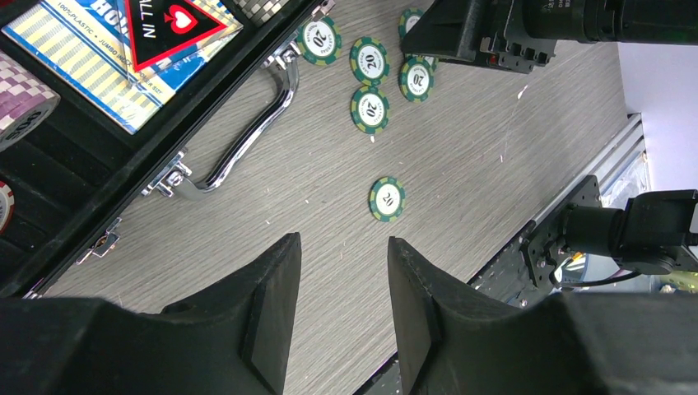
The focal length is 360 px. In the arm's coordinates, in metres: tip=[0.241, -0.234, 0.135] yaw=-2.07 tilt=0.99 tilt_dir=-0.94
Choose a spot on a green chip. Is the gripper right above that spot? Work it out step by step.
Green chip: pixel (369, 61)
Where the gripper would land: (249, 223)
Error right in the picture ~ 0.099 m
Error up in the picture ~ 0.132 m
Picture right, in the arm's axes = (cos(yaw), sin(yaw)) = (cos(-2.07), sin(-2.07)) = (-0.479, -0.878)
Picture up, in the arm's axes = (-sin(yaw), cos(yaw)) = (0.878, -0.479)
Move = error right * picture right + error up * picture up = 0.099 * (-0.479, -0.878) + 0.132 * (0.878, -0.479) = (0.068, -0.150) m
Goal = tip + move = (0.241, -0.234) + (0.068, -0.150) = (0.309, -0.384) m
Distance to move = sqrt(0.068**2 + (-0.150)**2) = 0.165 m
Lined up (within 0.02 m)? 0.165 >= 0.02, so no
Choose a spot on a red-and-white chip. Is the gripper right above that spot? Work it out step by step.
Red-and-white chip: pixel (6, 192)
Where the gripper would land: (249, 223)
Error right in the picture ~ -0.122 m
Error up in the picture ~ 0.021 m
Picture right, in the arm's axes = (cos(yaw), sin(yaw)) = (cos(-2.07), sin(-2.07)) = (-0.479, -0.878)
Picture up, in the arm's axes = (-sin(yaw), cos(yaw)) = (0.878, -0.479)
Move = error right * picture right + error up * picture up = -0.122 * (-0.479, -0.878) + 0.021 * (0.878, -0.479) = (0.077, 0.097) m
Goal = tip + move = (0.241, -0.234) + (0.077, 0.097) = (0.318, -0.137) m
Distance to move = sqrt(0.077**2 + 0.097**2) = 0.124 m
Lined up (within 0.02 m)? 0.124 >= 0.02, so no
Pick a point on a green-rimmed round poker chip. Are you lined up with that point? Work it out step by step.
Green-rimmed round poker chip: pixel (415, 73)
Where the gripper would land: (249, 223)
Error right in the picture ~ 0.151 m
Error up in the picture ~ 0.132 m
Picture right, in the arm's axes = (cos(yaw), sin(yaw)) = (cos(-2.07), sin(-2.07)) = (-0.479, -0.878)
Picture up, in the arm's axes = (-sin(yaw), cos(yaw)) = (0.878, -0.479)
Move = error right * picture right + error up * picture up = 0.151 * (-0.479, -0.878) + 0.132 * (0.878, -0.479) = (0.044, -0.196) m
Goal = tip + move = (0.241, -0.234) + (0.044, -0.196) = (0.285, -0.430) m
Distance to move = sqrt(0.044**2 + (-0.196)**2) = 0.201 m
Lined up (within 0.02 m)? 0.201 >= 0.02, so no
